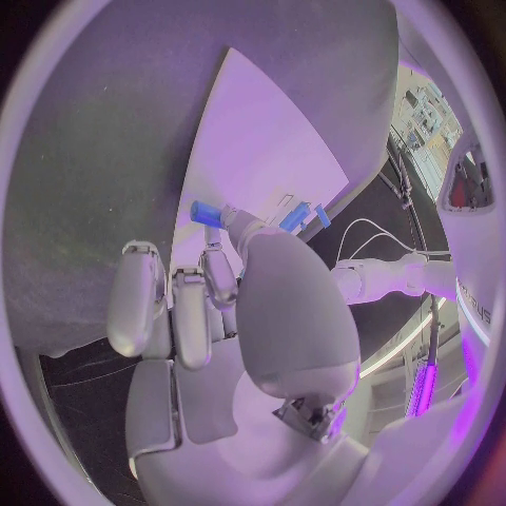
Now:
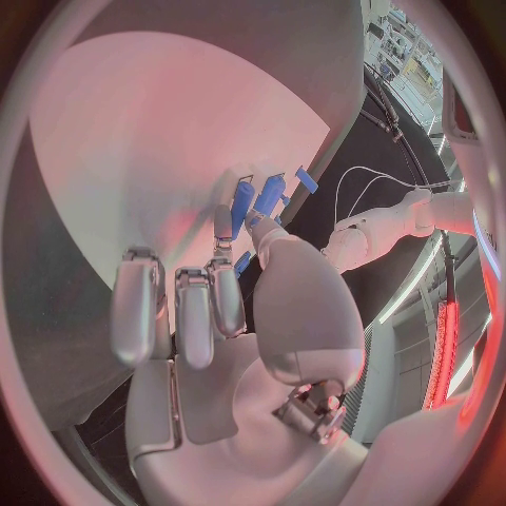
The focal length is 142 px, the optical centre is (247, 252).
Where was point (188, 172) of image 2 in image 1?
[262, 176]
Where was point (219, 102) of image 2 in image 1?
[293, 146]
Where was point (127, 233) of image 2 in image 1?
[216, 193]
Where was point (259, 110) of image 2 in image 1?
[309, 157]
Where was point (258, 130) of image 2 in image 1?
[304, 168]
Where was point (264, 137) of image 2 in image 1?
[305, 174]
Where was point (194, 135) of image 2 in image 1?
[276, 158]
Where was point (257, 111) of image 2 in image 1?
[308, 157]
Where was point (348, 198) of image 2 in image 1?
[352, 244]
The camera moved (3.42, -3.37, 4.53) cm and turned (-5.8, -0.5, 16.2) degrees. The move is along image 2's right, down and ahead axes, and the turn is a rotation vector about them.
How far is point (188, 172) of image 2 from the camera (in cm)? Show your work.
Same point in image 1: (262, 176)
Lens distortion: too large to triangulate
Depth by eye ~ 7.9 cm
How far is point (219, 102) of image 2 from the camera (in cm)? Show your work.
Same point in image 1: (293, 146)
Lens distortion: too large to triangulate
Depth by eye ~ 6.1 cm
